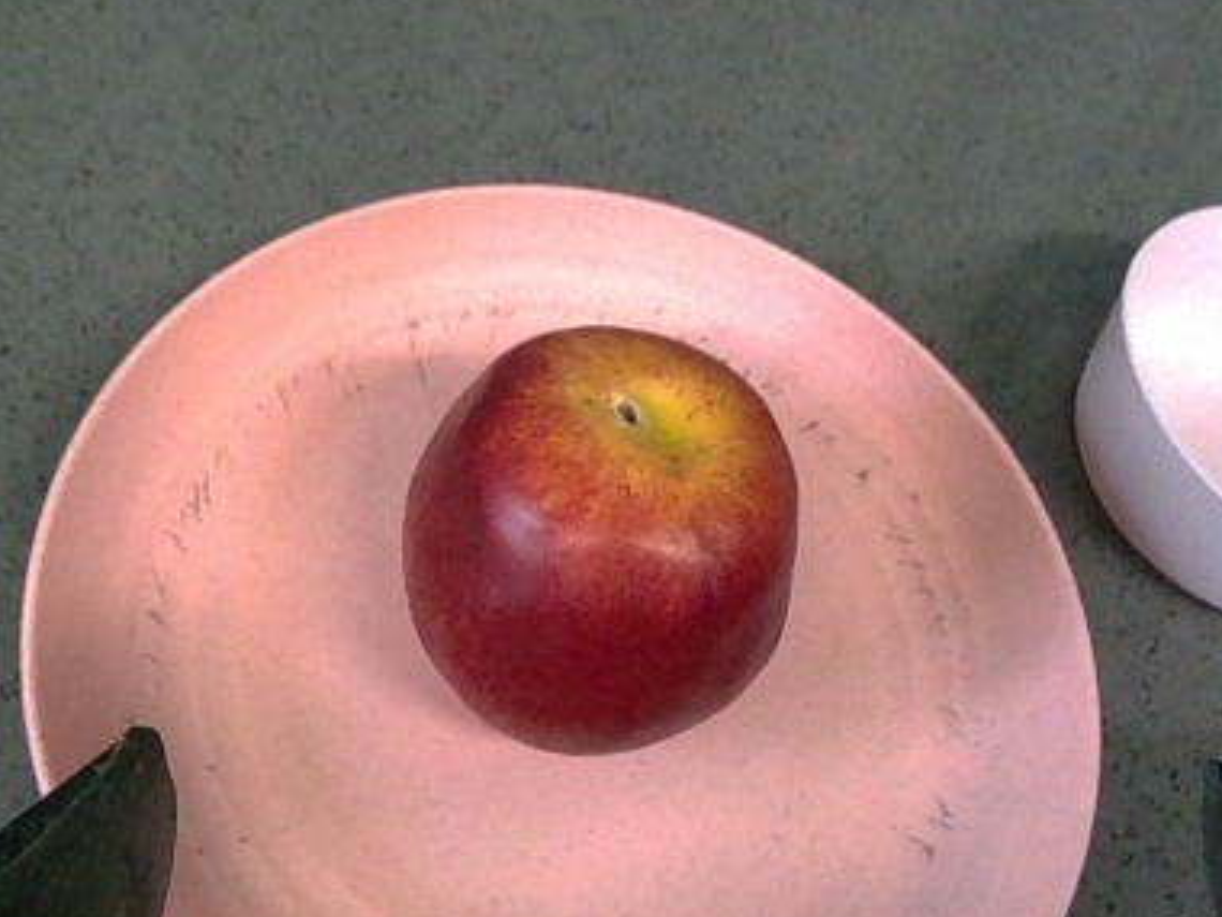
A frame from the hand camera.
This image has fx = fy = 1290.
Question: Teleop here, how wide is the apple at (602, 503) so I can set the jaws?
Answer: 0.074 m

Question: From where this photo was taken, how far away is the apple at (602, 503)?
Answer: 0.225 m

